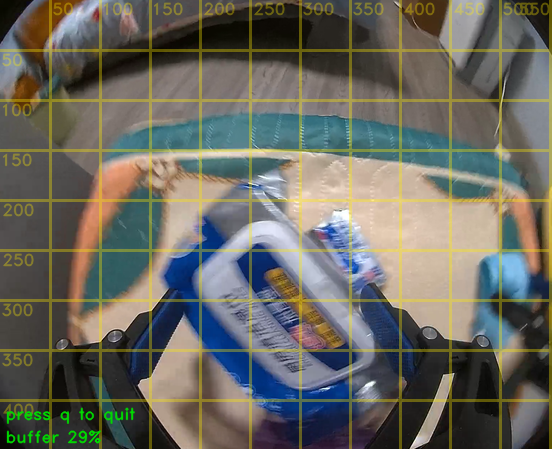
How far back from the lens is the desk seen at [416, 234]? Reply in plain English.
In this image, the depth of the desk seen at [416, 234] is roughly 13.9 centimetres.

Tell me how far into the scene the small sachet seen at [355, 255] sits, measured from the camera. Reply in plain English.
The depth of the small sachet seen at [355, 255] is 12.9 centimetres.

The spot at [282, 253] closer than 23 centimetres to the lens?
Yes

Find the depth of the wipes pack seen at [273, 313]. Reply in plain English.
The distance from the camera to the wipes pack seen at [273, 313] is 9.5 centimetres.

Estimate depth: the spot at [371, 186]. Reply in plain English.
The camera is separated from the spot at [371, 186] by 15.0 centimetres.

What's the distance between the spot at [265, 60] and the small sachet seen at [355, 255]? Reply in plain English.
The real-world distance between the spot at [265, 60] and the small sachet seen at [355, 255] is approximately 72.2 centimetres.

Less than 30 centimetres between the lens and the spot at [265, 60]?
No

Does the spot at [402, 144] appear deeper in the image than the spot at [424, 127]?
No

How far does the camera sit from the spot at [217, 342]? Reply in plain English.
Seen from the camera, the spot at [217, 342] lies at a depth of 9.9 centimetres.

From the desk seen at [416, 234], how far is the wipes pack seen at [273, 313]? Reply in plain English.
The segment joining the desk seen at [416, 234] and the wipes pack seen at [273, 313] has a length of 11.9 centimetres.

